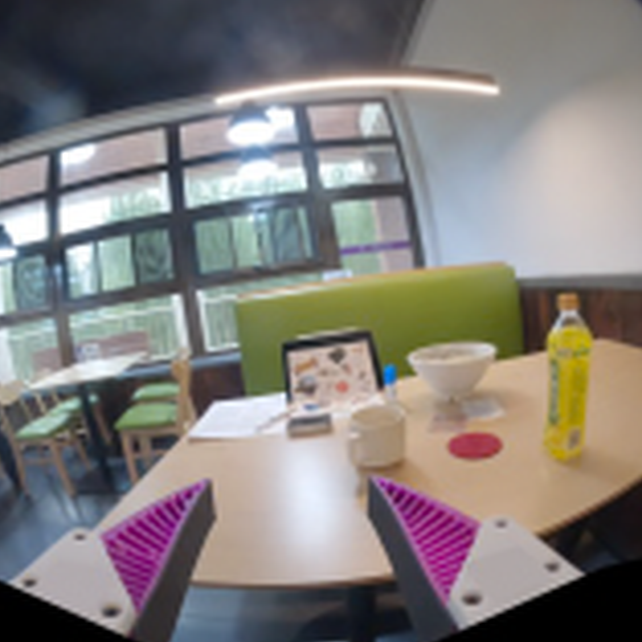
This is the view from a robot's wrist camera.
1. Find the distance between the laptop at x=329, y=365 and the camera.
Maybe 3.0 ft.
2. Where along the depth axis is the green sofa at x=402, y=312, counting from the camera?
Depth: 4.8 ft.
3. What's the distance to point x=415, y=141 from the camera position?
9.6 ft or so.
